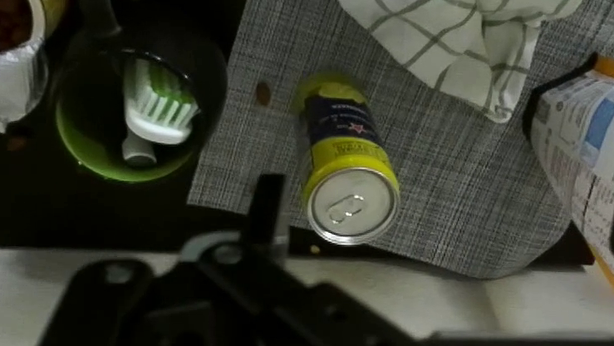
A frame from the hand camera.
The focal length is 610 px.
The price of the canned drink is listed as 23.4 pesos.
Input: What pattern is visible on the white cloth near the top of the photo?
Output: The white cloth has a grid pattern of grey lines.
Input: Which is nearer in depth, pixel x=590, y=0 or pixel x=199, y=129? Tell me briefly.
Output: Closer: pixel x=199, y=129
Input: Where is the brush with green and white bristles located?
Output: The brush is inside the dark mug with the green interior.
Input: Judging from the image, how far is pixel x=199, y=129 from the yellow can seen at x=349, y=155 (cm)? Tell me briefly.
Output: That's roughly 9.3 centimeters.
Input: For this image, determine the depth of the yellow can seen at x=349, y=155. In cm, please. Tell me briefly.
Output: 34.5 centimeters, roughly.
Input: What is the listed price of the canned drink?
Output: The listed price of the canned drink is 23.4 pesos.
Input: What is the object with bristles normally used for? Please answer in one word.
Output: Cleaning
